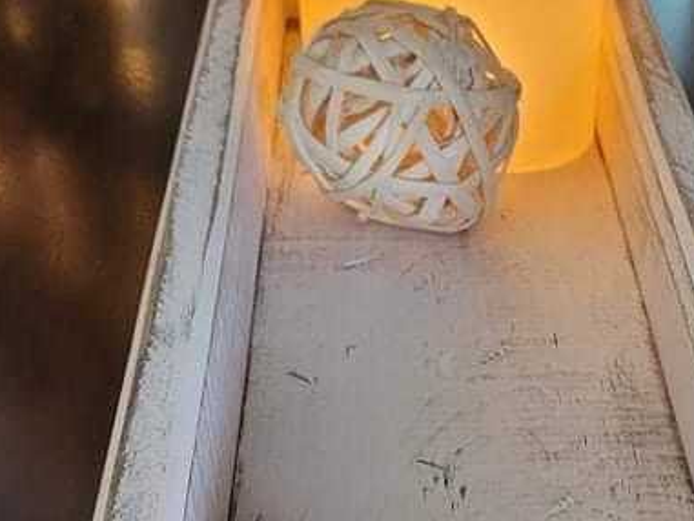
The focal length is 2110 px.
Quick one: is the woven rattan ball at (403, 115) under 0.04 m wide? No.
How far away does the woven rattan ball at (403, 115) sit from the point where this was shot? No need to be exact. 0.73 m.
